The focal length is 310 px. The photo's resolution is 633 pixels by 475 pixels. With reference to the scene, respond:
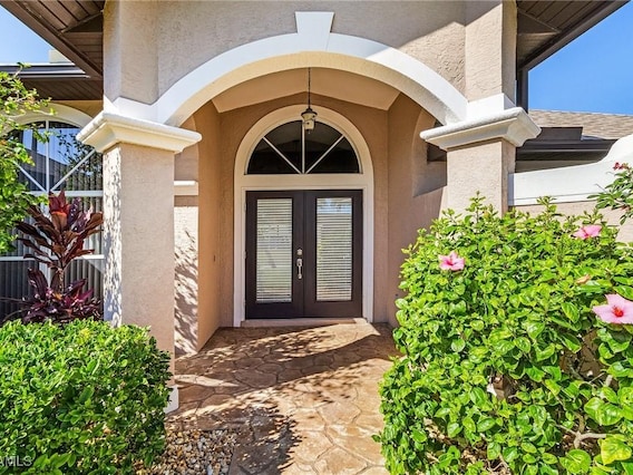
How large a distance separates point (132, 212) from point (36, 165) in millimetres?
4640

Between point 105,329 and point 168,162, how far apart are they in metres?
2.15

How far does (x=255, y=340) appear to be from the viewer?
6.52 metres

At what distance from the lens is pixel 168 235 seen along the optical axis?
3984mm

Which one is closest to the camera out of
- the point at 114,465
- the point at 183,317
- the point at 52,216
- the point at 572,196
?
the point at 114,465

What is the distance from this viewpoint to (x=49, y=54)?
255 inches

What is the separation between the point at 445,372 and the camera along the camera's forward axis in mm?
2321

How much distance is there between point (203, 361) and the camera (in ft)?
17.9

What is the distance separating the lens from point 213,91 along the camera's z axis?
159 inches

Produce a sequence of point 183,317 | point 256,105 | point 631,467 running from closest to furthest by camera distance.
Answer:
point 631,467 < point 183,317 < point 256,105

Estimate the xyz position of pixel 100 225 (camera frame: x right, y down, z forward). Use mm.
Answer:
(-3636, -195, 5208)

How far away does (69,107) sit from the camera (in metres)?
6.44

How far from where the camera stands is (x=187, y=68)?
12.6ft

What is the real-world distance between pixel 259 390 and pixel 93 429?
8.58 feet

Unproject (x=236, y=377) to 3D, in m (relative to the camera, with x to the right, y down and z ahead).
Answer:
(-1.25, 2.20, 4.88)

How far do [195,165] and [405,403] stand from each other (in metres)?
5.15

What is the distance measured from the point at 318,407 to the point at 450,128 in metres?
3.87

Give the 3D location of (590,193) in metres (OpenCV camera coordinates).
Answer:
(2.75, -0.44, 3.18)

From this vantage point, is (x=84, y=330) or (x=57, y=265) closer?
(x=84, y=330)

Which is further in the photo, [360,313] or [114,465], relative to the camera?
[360,313]

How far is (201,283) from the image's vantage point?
6.04 metres

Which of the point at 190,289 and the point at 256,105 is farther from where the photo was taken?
the point at 256,105

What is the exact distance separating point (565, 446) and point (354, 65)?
14.2 ft
